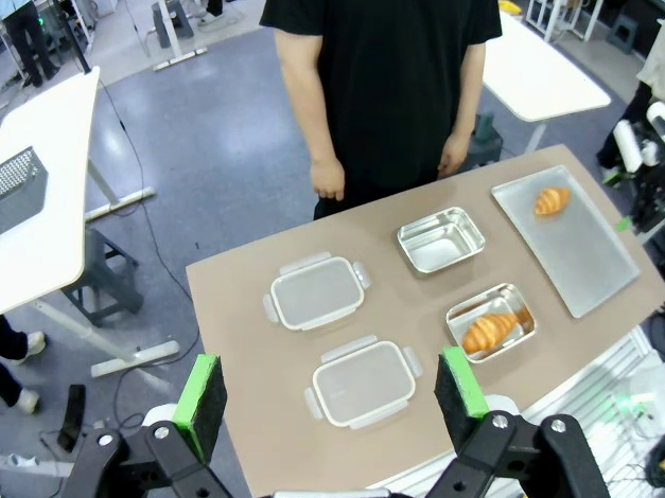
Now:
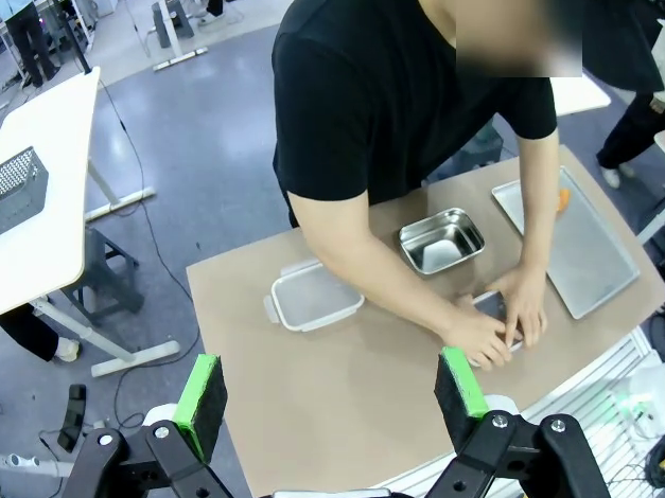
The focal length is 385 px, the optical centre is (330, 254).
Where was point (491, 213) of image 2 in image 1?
[490, 212]
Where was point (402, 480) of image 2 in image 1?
[402, 479]
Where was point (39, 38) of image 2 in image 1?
[39, 38]
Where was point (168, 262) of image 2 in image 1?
[167, 262]
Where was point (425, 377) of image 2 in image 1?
[425, 377]
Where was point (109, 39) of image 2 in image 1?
[109, 39]
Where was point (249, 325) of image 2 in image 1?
[249, 325]
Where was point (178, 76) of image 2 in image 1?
[178, 76]
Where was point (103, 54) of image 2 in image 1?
[103, 54]
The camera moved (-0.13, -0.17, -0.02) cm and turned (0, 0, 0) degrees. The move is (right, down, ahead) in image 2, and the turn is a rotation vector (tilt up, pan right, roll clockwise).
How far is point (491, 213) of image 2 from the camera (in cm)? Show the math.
Match in image 1: (490, 212)
Lens distortion: too large to triangulate
Depth by eye ≈ 93.4 cm
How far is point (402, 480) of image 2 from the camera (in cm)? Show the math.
Match in image 1: (402, 479)
Lens distortion: too large to triangulate
Depth by eye ≈ 68.4 cm
